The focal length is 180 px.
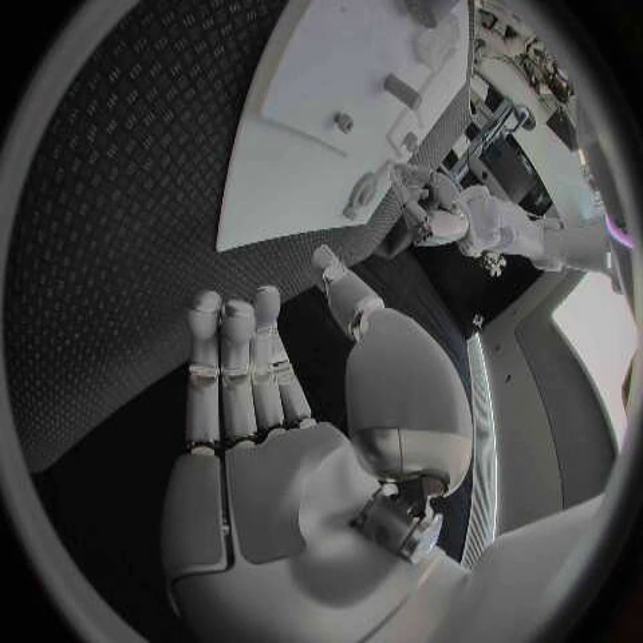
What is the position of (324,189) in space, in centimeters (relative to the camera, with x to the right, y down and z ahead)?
(1.1, -14.2, 21.8)

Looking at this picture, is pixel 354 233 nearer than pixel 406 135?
No

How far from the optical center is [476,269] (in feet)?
6.27

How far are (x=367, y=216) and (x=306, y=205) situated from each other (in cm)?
24.7

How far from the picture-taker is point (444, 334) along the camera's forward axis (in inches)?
84.88

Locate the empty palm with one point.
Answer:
(275,497)

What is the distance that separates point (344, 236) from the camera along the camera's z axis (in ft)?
1.33

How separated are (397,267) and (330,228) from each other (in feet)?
6.57

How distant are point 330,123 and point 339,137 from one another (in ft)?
0.12

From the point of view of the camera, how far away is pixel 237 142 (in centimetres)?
10.0

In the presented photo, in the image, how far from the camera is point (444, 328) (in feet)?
7.17

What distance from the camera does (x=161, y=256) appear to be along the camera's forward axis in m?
0.12

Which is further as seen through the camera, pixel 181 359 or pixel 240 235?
pixel 181 359

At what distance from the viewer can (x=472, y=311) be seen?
2227mm

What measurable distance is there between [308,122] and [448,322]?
9.589ft

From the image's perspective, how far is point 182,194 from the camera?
0.10 m

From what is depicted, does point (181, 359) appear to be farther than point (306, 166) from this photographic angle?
Yes

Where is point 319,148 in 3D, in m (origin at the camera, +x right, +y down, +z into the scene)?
(0.003, -0.144, 0.154)
